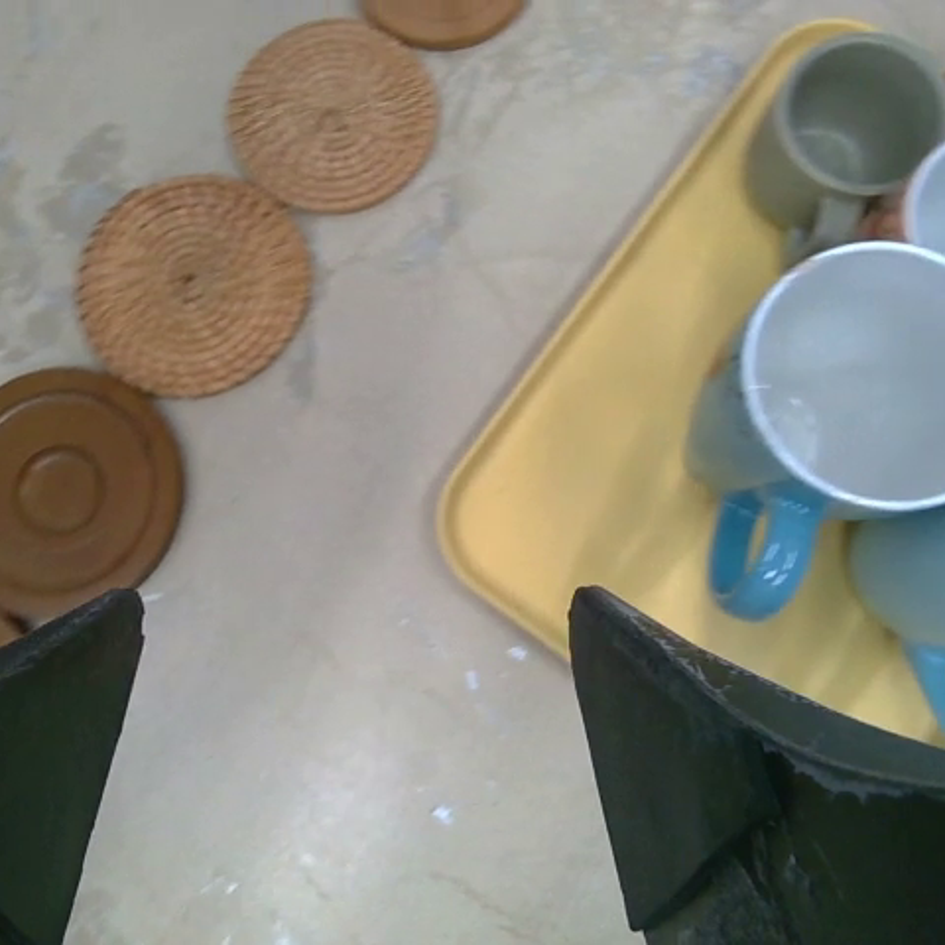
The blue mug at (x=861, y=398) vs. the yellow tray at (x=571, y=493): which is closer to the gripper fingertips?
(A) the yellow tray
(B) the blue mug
(A)

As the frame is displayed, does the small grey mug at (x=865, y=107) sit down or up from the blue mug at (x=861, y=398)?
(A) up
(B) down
(A)

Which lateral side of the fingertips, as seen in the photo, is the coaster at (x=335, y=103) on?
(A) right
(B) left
(B)

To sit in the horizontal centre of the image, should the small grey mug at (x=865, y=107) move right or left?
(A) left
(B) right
(A)

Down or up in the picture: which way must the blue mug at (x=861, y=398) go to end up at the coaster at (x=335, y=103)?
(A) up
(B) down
(A)

